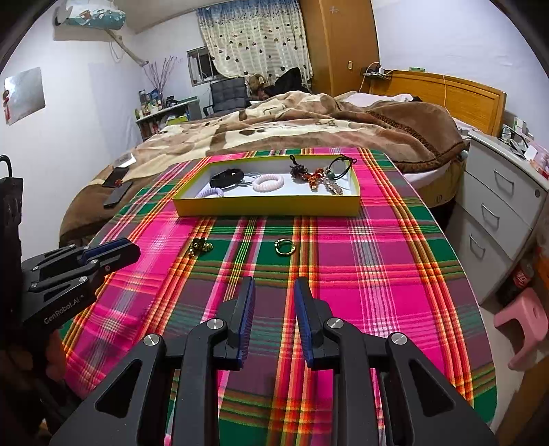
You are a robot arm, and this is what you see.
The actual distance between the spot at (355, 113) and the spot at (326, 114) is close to 258 mm.
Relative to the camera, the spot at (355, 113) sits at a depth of 945 mm.
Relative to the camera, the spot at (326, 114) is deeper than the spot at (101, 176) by 445 mm.
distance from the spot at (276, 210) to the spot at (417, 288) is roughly 202 mm
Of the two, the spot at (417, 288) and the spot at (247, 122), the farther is the spot at (247, 122).
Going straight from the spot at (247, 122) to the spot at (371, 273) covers 1137 mm.
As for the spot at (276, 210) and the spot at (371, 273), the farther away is the spot at (276, 210).
